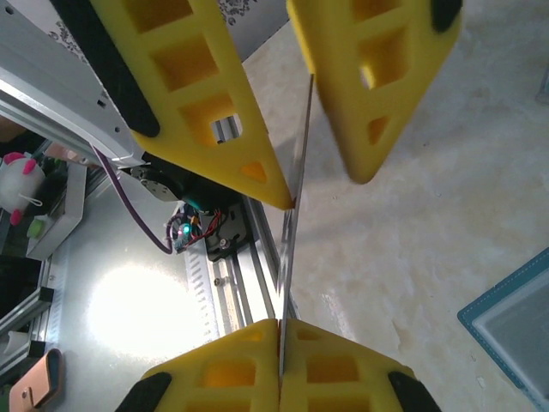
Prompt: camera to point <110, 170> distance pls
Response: 377 mm

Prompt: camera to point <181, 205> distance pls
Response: 541 mm

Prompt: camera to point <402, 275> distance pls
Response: 297 mm

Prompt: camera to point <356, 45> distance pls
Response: 68 mm

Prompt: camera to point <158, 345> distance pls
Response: 449 mm

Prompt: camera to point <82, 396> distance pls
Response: 498 mm

